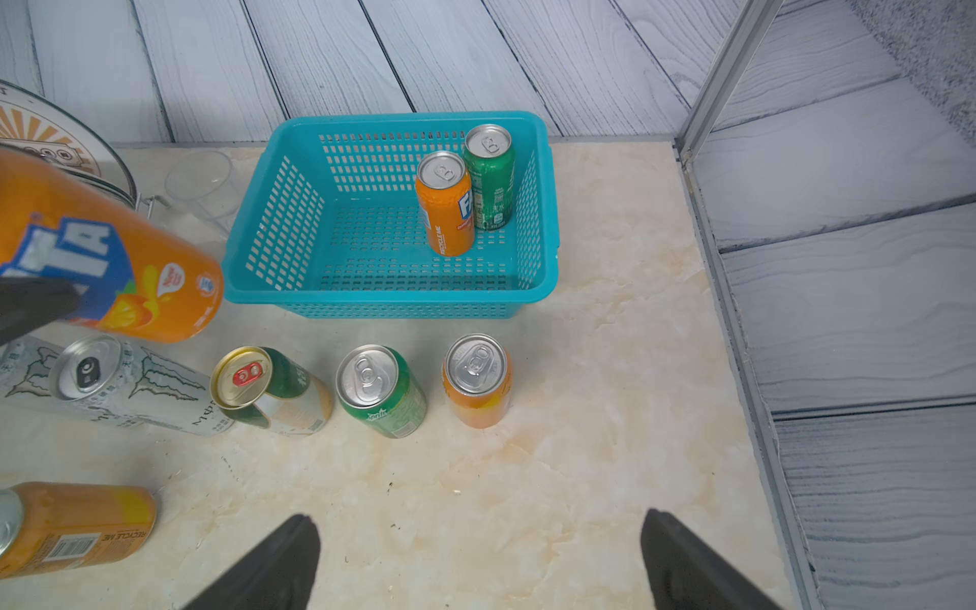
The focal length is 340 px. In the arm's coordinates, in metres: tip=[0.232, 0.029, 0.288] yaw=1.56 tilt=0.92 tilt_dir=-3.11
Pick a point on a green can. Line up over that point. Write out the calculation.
Green can: pixel (381, 395)
Where the gripper would land: (495, 508)
Gap right in the picture ~ -0.092 m
Gap up in the picture ~ 0.077 m
Picture right, in the arm's axes = (cos(yaw), sin(yaw)) = (cos(1.56), sin(1.56)) = (0.011, 1.000)
Picture up, in the arm's axes = (-sin(yaw), cos(yaw)) = (-1.000, 0.011)
Move = gap right * picture right + gap up * picture up = -0.092 * (0.011, 1.000) + 0.077 * (-1.000, 0.011) = (-0.078, -0.091) m
Target = tip + move = (0.232, 0.029) + (-0.078, -0.091) = (0.154, -0.062) m
Distance to move = sqrt((-0.078)**2 + (-0.091)**2) = 0.120 m
Lined up before moving (within 0.02 m)? 0.120 >= 0.02, so no
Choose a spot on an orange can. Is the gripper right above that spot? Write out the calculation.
Orange can: pixel (442, 172)
Where the gripper would land: (495, 508)
Gap right in the picture ~ -0.053 m
Gap up in the picture ~ 0.302 m
Picture right, in the arm's axes = (cos(yaw), sin(yaw)) = (cos(1.56), sin(1.56)) = (0.011, 1.000)
Picture up, in the arm's axes = (-sin(yaw), cos(yaw)) = (-1.000, 0.011)
Move = gap right * picture right + gap up * picture up = -0.053 * (0.011, 1.000) + 0.302 * (-1.000, 0.011) = (-0.303, -0.050) m
Target = tip + move = (0.232, 0.029) + (-0.303, -0.050) = (-0.071, -0.021) m
Distance to move = sqrt((-0.303)**2 + (-0.050)**2) = 0.307 m
Lined up (within 0.02 m)? 0.307 >= 0.02, so no
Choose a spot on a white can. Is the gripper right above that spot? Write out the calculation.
White can: pixel (110, 373)
Where the gripper would land: (495, 508)
Gap right in the picture ~ -0.298 m
Gap up in the picture ~ 0.086 m
Picture right, in the arm's axes = (cos(yaw), sin(yaw)) = (cos(1.56), sin(1.56)) = (0.011, 1.000)
Picture up, in the arm's axes = (-sin(yaw), cos(yaw)) = (-1.000, 0.011)
Move = gap right * picture right + gap up * picture up = -0.298 * (0.011, 1.000) + 0.086 * (-1.000, 0.011) = (-0.089, -0.297) m
Target = tip + move = (0.232, 0.029) + (-0.089, -0.297) = (0.143, -0.268) m
Distance to move = sqrt((-0.089)**2 + (-0.297)**2) = 0.310 m
Lined up (within 0.02 m)? 0.310 >= 0.02, so no
